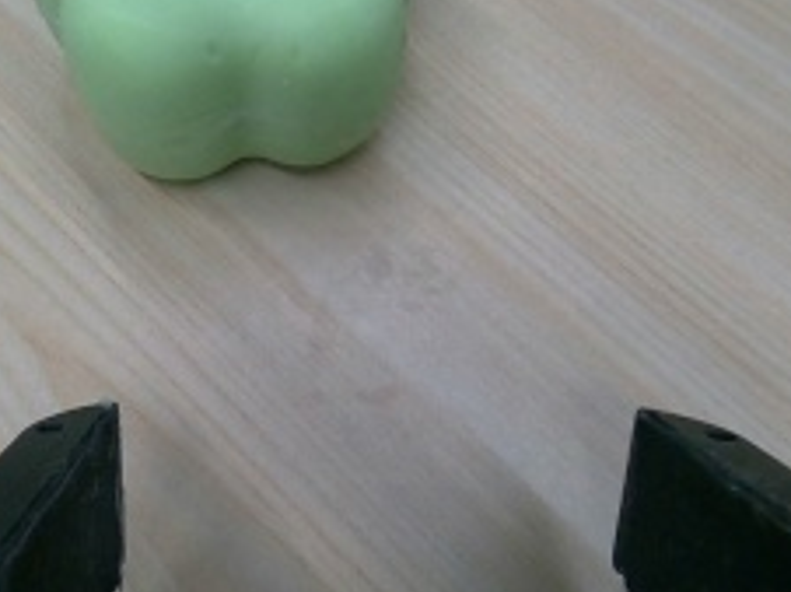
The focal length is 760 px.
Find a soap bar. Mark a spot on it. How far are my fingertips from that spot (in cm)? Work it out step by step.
Where the fingertips would meet: pixel (356, 439), depth: about 11.2 cm
Soap bar: pixel (232, 68), depth: about 10.8 cm
Forward = object depth - fingertip depth = 10.8 - 11.2 = -0.4 cm
Right of the fingertips: about -1.8 cm
Down from the fingertips: about -5.3 cm
Distance = sqrt(forward^2 + right^2 + down^2) = sqrt((-0.4)^2 + (-1.8)^2 + (-5.3)^2) = 5.6 cm
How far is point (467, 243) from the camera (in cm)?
13.3
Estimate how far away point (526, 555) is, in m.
0.117
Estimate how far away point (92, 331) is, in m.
0.128
